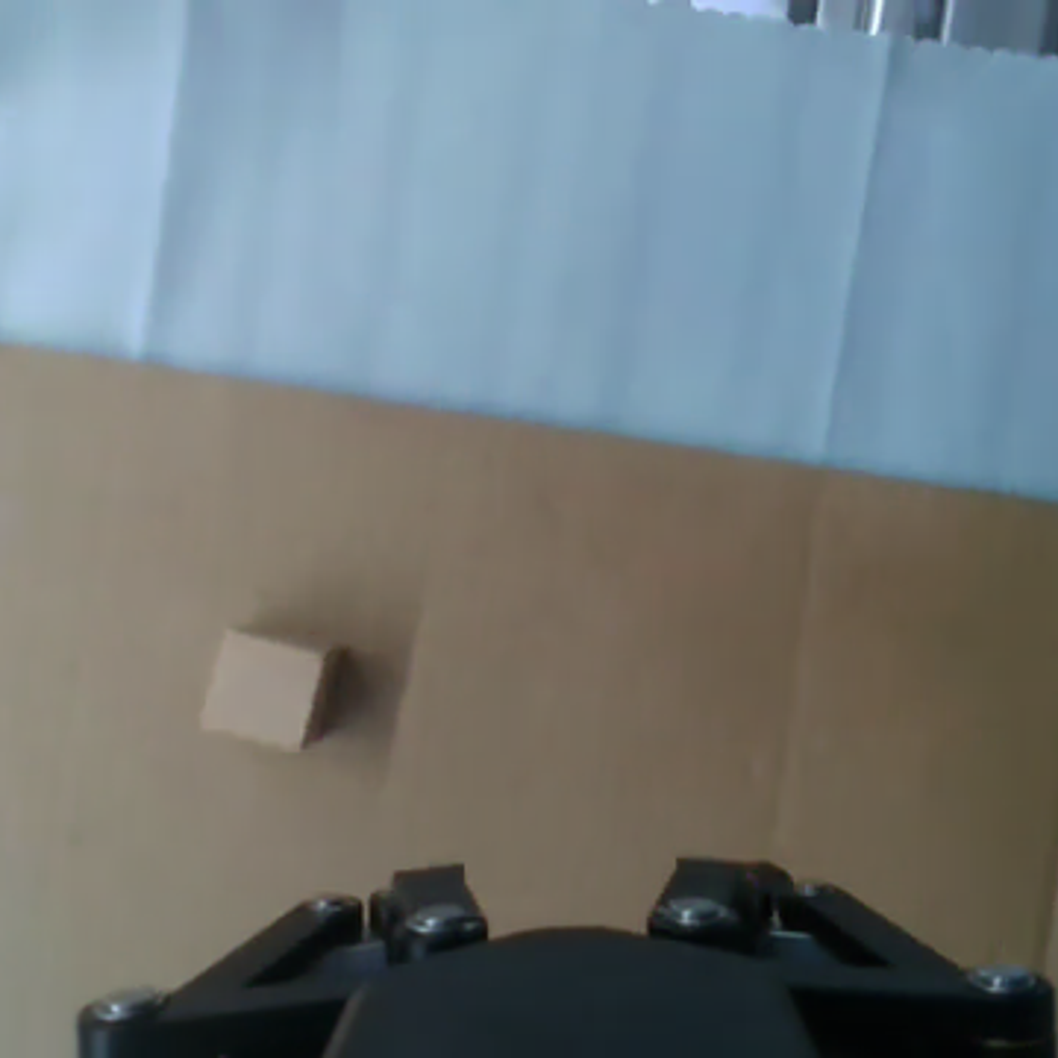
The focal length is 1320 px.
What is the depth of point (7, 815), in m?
0.41
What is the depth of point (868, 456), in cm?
41.4
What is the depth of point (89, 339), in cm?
41.8
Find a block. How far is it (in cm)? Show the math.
Location: (271, 677)
Opposite edges: (212, 674), (323, 703)
Size in the image = sqrt((323 - 212)^2 + (703 - 674)^2) = 115 px
True size: about 3.3 cm
Distance from the camera = focal length * true size / size in the image = 1320 * 3.3 / 115 = 37.9 cm
